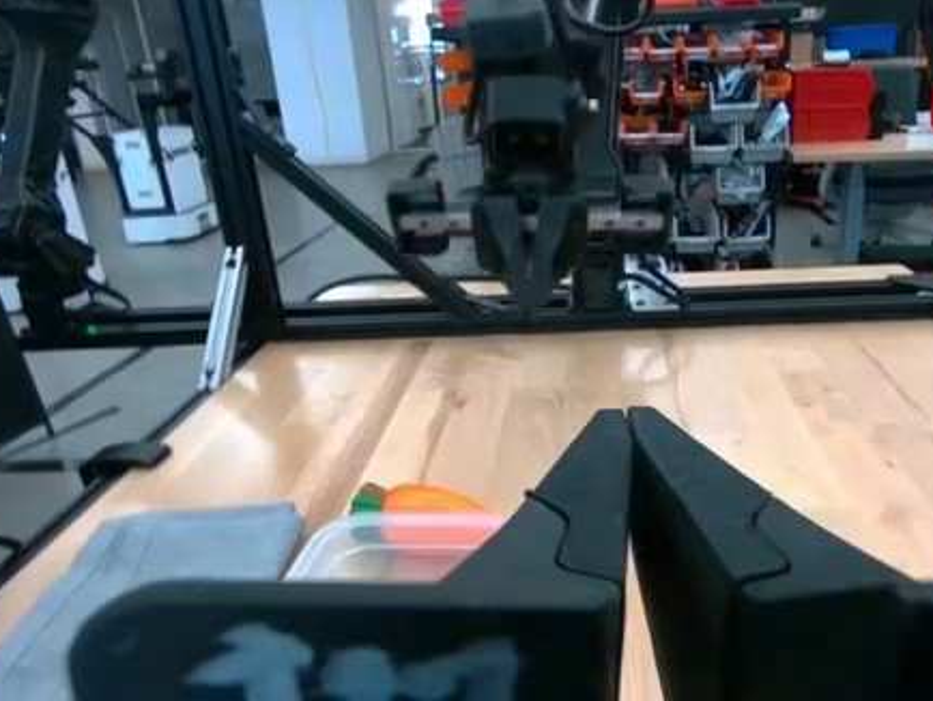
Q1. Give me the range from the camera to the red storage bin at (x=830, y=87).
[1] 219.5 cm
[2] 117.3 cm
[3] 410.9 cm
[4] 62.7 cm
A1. 1

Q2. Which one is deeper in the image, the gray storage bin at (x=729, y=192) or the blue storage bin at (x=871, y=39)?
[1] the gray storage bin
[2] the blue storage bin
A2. 2

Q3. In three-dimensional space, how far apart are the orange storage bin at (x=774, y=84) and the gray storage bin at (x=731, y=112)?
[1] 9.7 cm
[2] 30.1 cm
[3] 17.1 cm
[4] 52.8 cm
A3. 3

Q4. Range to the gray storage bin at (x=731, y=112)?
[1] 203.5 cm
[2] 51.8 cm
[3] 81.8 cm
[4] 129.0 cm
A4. 1

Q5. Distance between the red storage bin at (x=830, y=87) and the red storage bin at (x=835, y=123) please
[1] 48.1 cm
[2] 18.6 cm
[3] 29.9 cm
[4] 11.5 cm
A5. 4

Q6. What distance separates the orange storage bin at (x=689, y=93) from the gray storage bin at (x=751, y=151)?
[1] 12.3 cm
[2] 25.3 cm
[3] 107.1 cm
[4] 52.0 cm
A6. 2

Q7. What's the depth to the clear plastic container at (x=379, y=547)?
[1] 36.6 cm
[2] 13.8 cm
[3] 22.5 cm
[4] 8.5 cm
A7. 1

